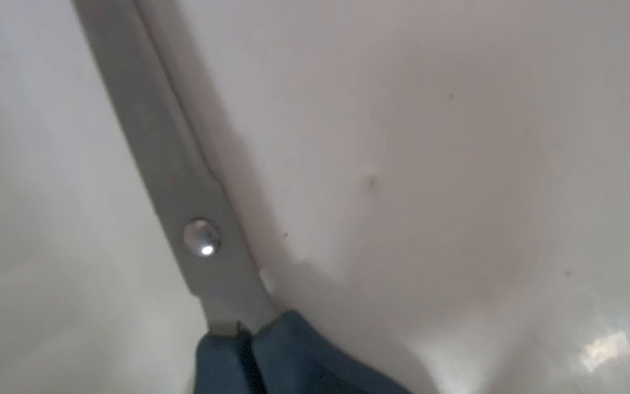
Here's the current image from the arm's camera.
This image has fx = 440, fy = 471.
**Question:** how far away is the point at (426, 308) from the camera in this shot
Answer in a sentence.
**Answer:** From the viewpoint of this photo, the point at (426, 308) is 0.087 metres away.

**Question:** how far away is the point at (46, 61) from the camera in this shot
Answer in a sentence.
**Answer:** From the viewpoint of this photo, the point at (46, 61) is 0.101 metres away.

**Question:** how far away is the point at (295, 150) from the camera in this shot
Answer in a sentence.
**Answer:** From the viewpoint of this photo, the point at (295, 150) is 0.088 metres away.

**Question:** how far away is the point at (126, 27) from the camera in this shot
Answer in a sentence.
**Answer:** From the viewpoint of this photo, the point at (126, 27) is 0.091 metres away.

